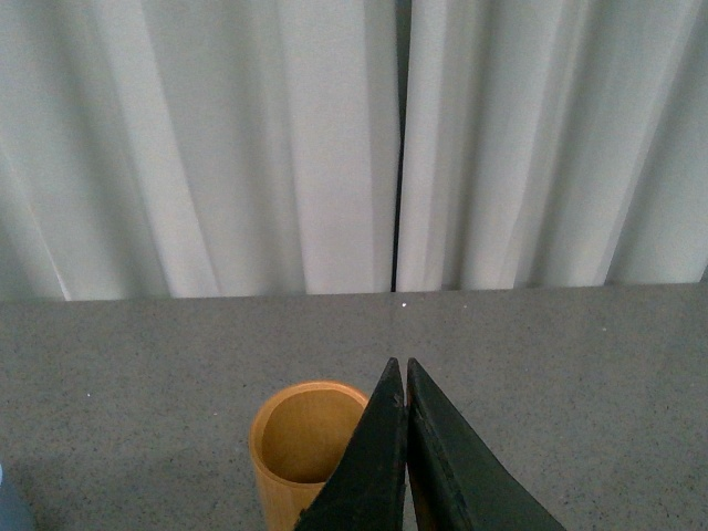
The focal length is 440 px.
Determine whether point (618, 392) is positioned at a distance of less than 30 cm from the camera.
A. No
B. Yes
A. No
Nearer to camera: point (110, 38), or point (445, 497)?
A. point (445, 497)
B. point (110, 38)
A. point (445, 497)
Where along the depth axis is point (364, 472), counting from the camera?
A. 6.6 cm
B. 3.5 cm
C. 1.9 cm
A. 6.6 cm
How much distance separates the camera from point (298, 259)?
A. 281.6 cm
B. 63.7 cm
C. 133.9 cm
B. 63.7 cm
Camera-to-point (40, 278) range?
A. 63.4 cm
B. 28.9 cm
A. 63.4 cm
